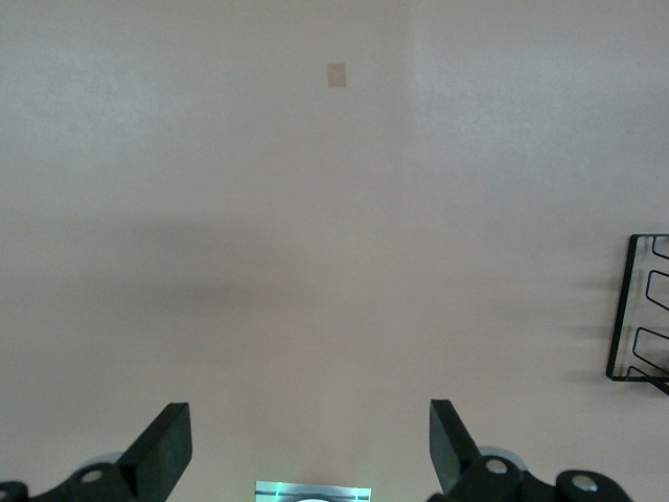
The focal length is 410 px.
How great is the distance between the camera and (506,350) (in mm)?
611

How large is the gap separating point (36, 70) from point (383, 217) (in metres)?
0.502

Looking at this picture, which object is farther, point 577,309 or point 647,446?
point 647,446

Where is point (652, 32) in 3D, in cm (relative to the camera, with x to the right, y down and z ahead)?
(39.9, -28.2, 51.1)

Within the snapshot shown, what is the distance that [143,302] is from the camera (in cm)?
60.3

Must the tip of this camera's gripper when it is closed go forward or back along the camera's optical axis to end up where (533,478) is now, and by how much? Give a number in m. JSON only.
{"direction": "back", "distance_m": 0.058}

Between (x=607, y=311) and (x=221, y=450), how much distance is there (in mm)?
639

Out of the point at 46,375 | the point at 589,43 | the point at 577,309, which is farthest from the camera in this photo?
the point at 46,375

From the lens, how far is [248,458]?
66.1cm

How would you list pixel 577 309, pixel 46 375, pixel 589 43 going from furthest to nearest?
pixel 46 375
pixel 577 309
pixel 589 43

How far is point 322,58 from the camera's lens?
52.3 centimetres

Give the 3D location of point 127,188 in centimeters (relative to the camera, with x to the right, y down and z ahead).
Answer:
(-29.6, -9.4, 56.5)

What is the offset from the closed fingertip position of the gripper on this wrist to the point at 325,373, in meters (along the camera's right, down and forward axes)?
(-0.008, 0.120, 0.460)

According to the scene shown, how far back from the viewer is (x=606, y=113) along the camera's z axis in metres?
0.533

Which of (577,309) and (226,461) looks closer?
(577,309)

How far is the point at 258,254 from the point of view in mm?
584

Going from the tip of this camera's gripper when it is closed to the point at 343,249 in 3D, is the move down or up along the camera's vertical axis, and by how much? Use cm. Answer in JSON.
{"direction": "up", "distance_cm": 7.1}

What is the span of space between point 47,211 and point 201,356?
302 mm

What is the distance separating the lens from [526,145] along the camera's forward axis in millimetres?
545

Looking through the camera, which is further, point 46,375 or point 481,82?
point 46,375

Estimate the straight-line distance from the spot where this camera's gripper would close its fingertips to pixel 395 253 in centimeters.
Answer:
43.2

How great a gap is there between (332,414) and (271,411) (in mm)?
98

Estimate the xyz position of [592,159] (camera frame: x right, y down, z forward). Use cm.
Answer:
(34.6, -13.1, 54.7)

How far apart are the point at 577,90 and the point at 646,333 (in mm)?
371

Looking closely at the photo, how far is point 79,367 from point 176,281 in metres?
0.218

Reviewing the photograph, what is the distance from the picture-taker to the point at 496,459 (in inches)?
4.15

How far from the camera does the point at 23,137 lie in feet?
1.810
